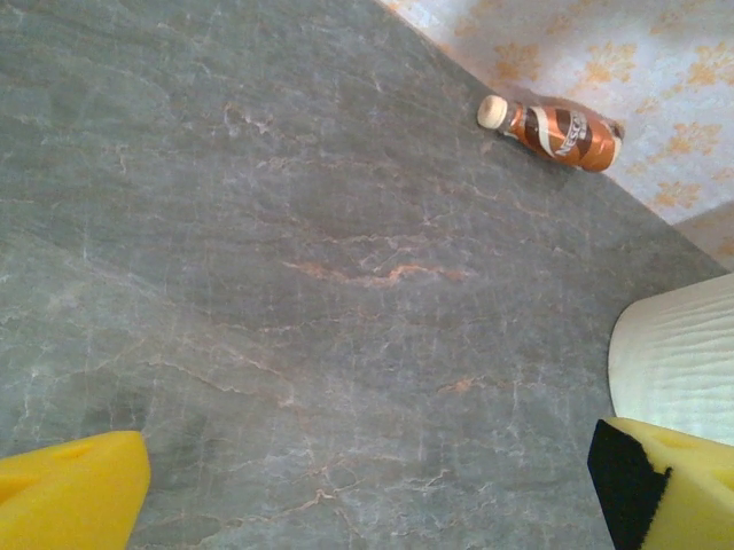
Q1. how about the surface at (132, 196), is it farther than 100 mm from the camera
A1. Yes

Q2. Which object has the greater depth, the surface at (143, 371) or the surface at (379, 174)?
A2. The surface at (379, 174)

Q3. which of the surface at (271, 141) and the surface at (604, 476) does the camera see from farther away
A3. The surface at (271, 141)

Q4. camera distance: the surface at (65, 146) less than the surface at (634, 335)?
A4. Yes

